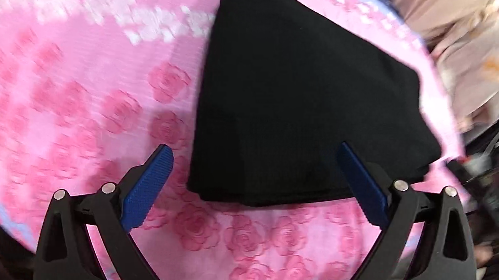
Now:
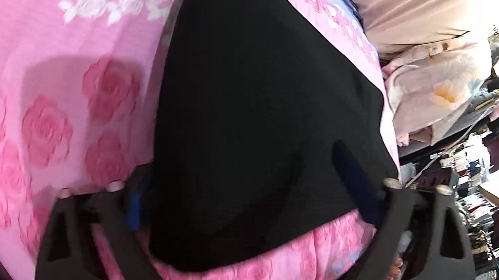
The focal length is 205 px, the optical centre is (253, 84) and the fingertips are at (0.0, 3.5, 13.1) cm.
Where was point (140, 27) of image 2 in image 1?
[188, 42]
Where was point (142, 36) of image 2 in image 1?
[190, 47]
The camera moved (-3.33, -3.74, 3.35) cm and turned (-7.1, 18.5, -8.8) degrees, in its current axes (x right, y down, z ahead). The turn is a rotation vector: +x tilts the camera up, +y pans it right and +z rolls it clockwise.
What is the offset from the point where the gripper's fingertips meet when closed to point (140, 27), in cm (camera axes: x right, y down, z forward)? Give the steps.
In image 1: (188, 42)
Lens distortion: too large to triangulate
Depth ~ 12.4 cm
Right of the camera ~ -7.9 cm
Down from the camera ~ -4.0 cm
Offset = (right, down, depth) - fingertips = (-7.9, -4.0, 12.4) - (0.0, 3.5, 13.1) = (-7.9, -7.5, -0.7) cm
Would closing now pinch that exact spot? no
